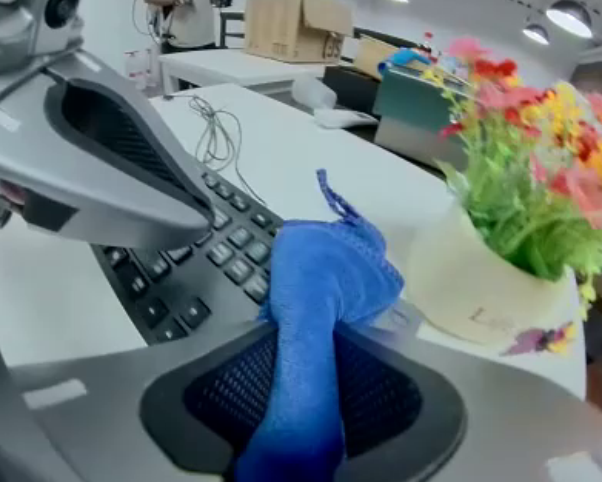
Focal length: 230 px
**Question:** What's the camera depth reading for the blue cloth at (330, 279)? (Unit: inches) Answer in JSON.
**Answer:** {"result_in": 4.4}

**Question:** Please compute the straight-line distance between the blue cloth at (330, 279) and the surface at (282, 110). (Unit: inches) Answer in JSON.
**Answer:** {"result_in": 15.8}

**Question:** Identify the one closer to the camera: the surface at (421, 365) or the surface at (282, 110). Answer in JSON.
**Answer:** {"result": "surface at (421, 365)"}

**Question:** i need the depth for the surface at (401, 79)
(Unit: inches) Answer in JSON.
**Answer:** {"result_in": 10.5}

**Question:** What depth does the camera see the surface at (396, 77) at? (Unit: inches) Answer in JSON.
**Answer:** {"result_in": 10.5}

